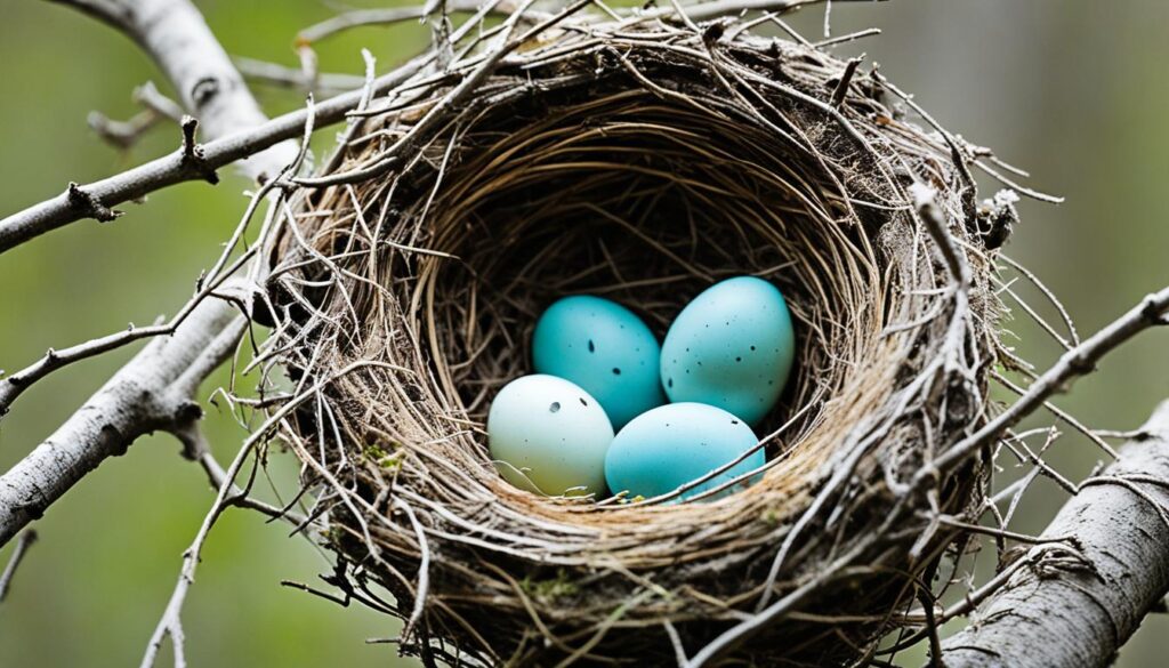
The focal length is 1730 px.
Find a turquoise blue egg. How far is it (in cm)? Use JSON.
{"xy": [679, 450], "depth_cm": 30.0}
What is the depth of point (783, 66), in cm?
31.6
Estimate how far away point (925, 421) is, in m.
0.255
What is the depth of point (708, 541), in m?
0.258
